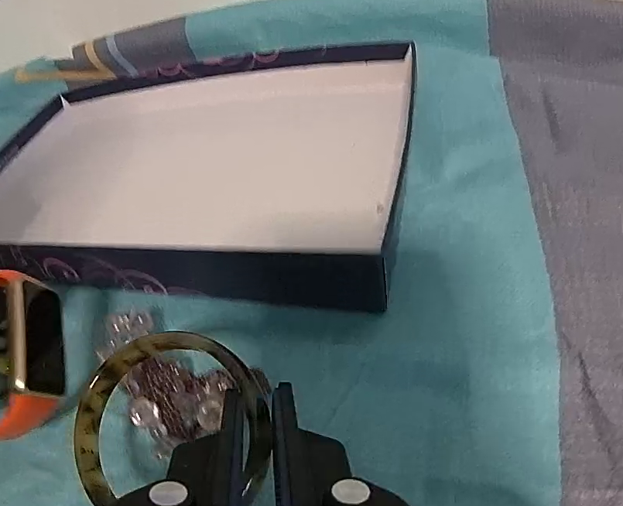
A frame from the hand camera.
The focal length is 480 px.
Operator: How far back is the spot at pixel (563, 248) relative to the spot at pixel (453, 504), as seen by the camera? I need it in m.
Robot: 0.059 metres
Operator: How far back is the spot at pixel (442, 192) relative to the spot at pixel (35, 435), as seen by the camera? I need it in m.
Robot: 0.057 metres
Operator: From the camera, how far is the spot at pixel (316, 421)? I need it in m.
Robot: 0.149 metres
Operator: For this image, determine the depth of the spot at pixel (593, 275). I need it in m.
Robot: 0.167 metres
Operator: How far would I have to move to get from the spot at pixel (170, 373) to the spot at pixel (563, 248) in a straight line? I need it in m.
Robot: 0.161 metres
